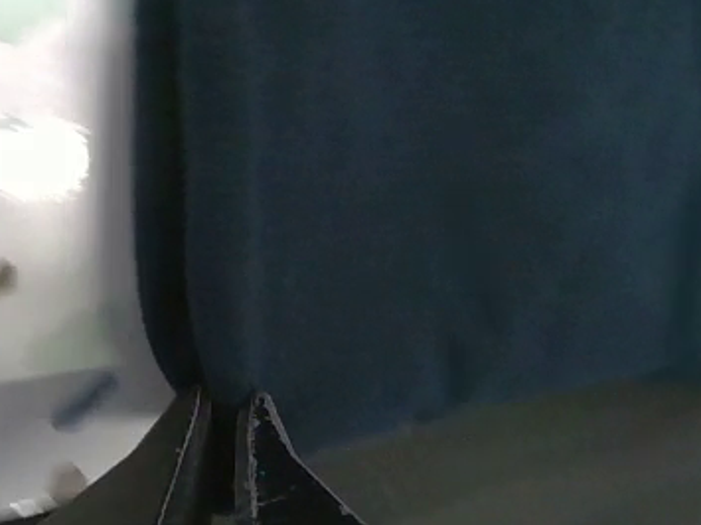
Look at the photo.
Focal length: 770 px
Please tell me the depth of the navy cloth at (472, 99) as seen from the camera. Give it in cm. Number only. 18.4
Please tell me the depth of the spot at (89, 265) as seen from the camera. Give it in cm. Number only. 14.6
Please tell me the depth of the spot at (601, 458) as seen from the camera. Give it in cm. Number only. 29.2
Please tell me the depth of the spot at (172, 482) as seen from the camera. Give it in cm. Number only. 9.5
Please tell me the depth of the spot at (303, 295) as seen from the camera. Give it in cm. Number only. 16.6
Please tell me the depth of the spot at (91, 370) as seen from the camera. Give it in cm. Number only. 15.3
